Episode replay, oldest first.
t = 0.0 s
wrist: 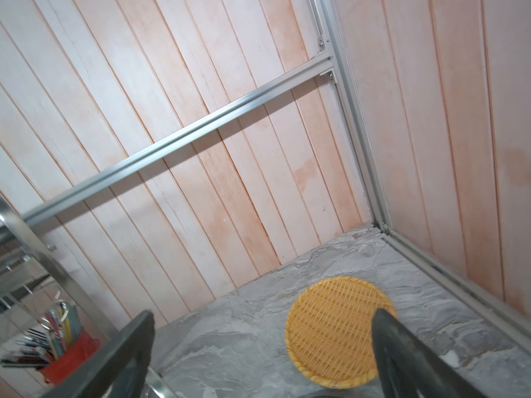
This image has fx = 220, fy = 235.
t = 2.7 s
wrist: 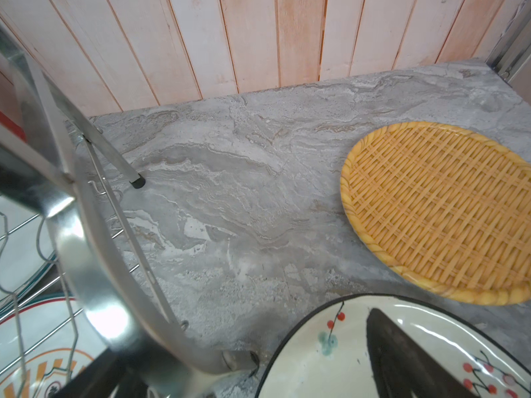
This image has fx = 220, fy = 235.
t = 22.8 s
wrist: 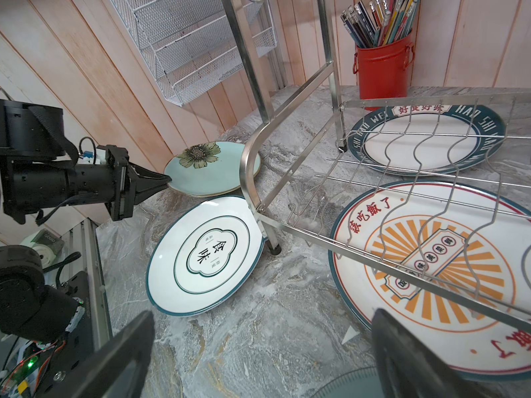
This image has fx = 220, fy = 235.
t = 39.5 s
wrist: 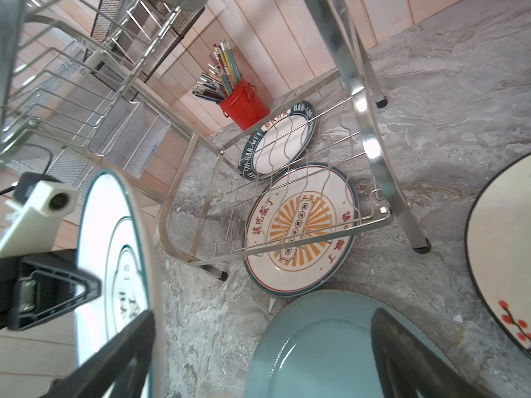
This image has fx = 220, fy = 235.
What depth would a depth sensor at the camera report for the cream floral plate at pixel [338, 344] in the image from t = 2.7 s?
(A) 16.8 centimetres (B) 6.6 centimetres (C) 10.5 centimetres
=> (A) 16.8 centimetres
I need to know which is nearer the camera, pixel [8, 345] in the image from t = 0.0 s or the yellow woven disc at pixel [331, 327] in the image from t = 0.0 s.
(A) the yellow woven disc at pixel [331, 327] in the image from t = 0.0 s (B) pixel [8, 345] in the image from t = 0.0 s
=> (A) the yellow woven disc at pixel [331, 327] in the image from t = 0.0 s
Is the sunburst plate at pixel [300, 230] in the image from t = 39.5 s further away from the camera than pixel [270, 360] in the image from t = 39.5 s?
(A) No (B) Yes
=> (B) Yes
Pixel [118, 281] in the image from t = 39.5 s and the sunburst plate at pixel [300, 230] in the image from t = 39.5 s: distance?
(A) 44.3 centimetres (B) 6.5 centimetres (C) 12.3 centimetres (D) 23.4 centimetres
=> (D) 23.4 centimetres
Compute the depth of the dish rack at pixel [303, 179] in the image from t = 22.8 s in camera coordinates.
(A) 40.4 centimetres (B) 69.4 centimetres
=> (A) 40.4 centimetres
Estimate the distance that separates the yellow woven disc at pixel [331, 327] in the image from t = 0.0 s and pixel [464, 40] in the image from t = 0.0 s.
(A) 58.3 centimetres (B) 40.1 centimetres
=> (B) 40.1 centimetres
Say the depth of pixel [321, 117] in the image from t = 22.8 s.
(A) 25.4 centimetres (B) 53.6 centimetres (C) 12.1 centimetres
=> (B) 53.6 centimetres
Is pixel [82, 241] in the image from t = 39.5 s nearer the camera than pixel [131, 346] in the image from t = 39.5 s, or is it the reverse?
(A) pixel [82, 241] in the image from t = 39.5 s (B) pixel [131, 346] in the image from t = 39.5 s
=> (B) pixel [131, 346] in the image from t = 39.5 s
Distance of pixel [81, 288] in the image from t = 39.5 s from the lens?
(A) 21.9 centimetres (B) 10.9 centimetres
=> (A) 21.9 centimetres
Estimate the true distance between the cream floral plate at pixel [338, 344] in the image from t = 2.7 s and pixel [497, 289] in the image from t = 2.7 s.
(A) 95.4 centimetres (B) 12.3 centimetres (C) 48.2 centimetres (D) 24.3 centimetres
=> (B) 12.3 centimetres
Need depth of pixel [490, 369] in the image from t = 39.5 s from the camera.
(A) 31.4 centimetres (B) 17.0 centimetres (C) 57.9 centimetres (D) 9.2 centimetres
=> (B) 17.0 centimetres
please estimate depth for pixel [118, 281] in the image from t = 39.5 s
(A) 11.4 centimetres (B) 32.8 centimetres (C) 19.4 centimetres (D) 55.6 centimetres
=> (C) 19.4 centimetres
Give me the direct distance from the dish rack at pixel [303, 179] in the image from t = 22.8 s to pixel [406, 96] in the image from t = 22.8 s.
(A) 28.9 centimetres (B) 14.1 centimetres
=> (A) 28.9 centimetres
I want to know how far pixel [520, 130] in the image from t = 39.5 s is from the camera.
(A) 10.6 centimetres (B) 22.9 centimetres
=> (B) 22.9 centimetres
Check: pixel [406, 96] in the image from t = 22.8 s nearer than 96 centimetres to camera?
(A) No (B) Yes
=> (B) Yes
